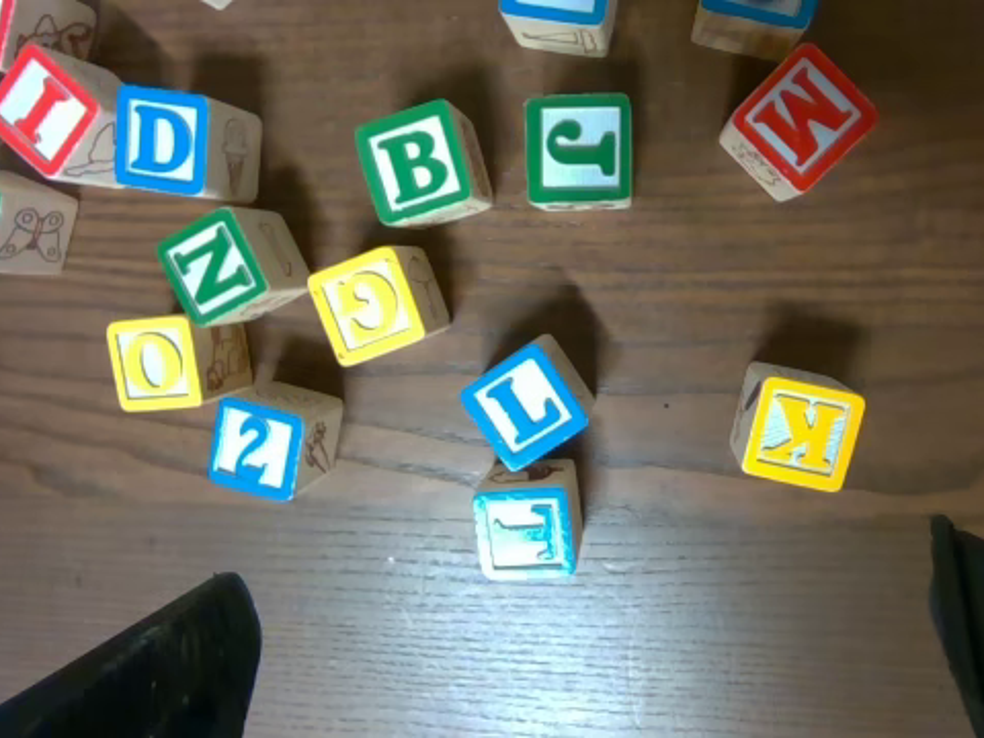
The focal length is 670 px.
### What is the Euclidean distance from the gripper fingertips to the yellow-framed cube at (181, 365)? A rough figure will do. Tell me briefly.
Right now, the yellow-framed cube at (181, 365) is 17 cm from the gripper tips.

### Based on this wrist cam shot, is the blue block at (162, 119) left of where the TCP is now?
Yep

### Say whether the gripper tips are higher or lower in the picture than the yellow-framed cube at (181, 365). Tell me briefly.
In the picture, the gripper tips appear lower than the yellow-framed cube at (181, 365).

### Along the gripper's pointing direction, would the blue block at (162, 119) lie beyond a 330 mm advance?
Nope

